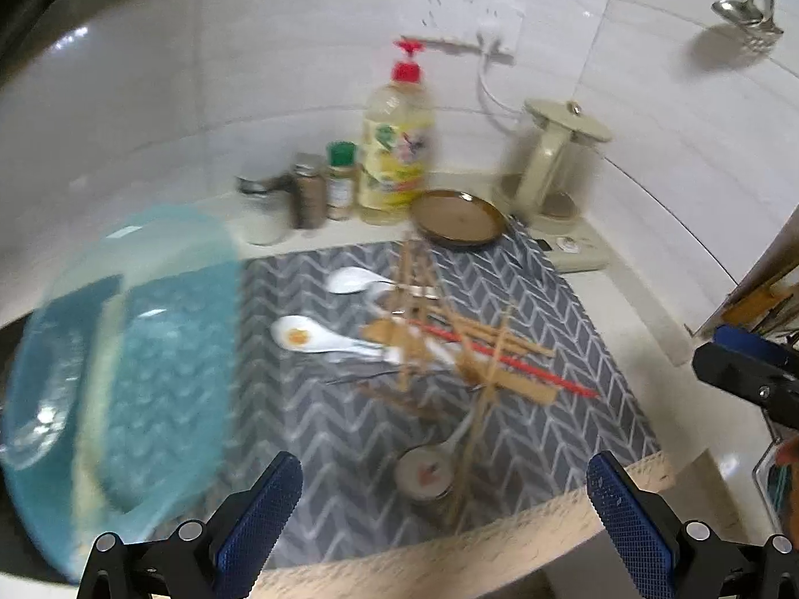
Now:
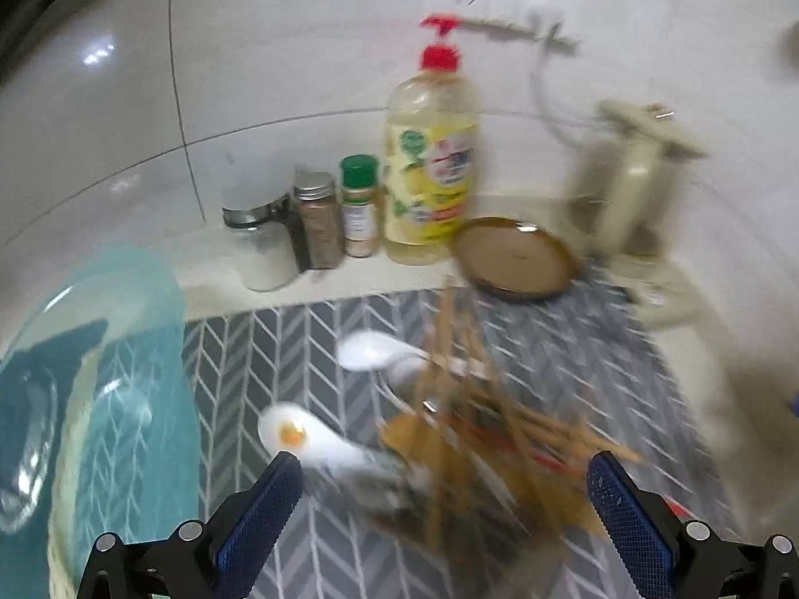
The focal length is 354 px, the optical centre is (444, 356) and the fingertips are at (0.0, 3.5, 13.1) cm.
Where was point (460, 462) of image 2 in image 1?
[420, 348]
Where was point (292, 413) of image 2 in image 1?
[297, 322]
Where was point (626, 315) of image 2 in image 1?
[541, 256]
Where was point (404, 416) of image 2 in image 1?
[379, 320]
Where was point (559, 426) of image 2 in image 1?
[491, 330]
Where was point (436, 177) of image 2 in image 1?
[401, 159]
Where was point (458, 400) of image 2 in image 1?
[417, 310]
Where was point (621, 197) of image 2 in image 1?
[534, 172]
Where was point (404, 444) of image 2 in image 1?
[380, 335]
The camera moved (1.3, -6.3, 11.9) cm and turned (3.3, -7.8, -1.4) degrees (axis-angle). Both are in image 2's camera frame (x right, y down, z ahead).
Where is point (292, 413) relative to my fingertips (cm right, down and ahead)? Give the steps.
Same point in image 1: (297, 322)
Lens distortion: too large to triangulate
Depth by eye: about 25.1 cm
Right of the camera: about -11.6 cm
Down from the camera: about 4.3 cm
From the fingertips = (right, down, depth) - fingertips = (-11.6, 4.3, 25.1) - (0.0, 3.5, 13.1) = (-11.6, 0.8, 12.0) cm
Is that point where the fingertips would close? no
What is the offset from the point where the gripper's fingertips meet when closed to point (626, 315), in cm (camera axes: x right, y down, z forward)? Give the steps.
Same point in image 1: (541, 256)
Lens distortion: too large to triangulate
Depth by eye: about 31.1 cm
Right of the camera: about 17.7 cm
Down from the camera: about -4.0 cm
From the fingertips = (right, down, depth) - fingertips = (17.7, -4.0, 31.1) - (0.0, 3.5, 13.1) = (17.7, -7.5, 18.0) cm
Is that point where the fingertips would close? no
